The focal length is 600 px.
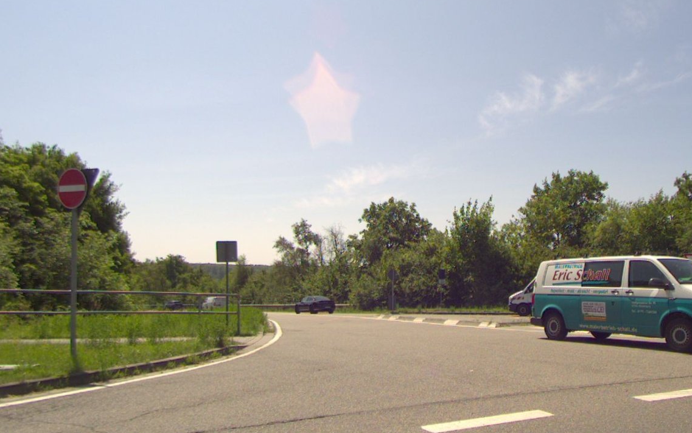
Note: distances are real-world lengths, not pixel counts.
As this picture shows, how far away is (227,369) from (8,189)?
2666 centimetres

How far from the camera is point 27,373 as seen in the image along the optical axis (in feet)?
25.7

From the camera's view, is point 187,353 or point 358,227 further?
point 358,227

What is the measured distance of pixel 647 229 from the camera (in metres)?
36.8

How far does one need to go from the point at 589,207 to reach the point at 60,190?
4022cm

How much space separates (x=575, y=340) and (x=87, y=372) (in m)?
9.36

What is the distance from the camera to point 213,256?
705 inches

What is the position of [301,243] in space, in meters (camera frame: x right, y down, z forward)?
(-5.16, 3.13, 72.13)

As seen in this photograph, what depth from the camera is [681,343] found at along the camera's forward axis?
10927 mm

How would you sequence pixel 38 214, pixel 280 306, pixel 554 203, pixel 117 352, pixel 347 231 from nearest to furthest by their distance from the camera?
1. pixel 117 352
2. pixel 38 214
3. pixel 554 203
4. pixel 347 231
5. pixel 280 306

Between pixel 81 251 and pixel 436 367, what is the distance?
27.5 m

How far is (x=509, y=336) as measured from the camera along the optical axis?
1361 cm

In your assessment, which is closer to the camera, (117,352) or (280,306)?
(117,352)

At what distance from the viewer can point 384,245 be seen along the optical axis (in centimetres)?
4761

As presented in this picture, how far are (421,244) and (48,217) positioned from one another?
80.8 feet

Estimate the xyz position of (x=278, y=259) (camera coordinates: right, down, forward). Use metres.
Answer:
(-7.77, 4.94, 71.05)

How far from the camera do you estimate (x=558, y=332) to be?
47.5 ft

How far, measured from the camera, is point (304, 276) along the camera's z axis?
6321 centimetres

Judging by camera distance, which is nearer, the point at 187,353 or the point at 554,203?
the point at 187,353

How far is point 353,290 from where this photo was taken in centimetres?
4971

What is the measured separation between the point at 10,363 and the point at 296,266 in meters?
61.7

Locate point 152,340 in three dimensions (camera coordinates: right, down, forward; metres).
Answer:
(-3.47, 2.17, 11.08)

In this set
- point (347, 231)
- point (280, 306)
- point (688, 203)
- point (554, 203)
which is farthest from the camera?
point (280, 306)
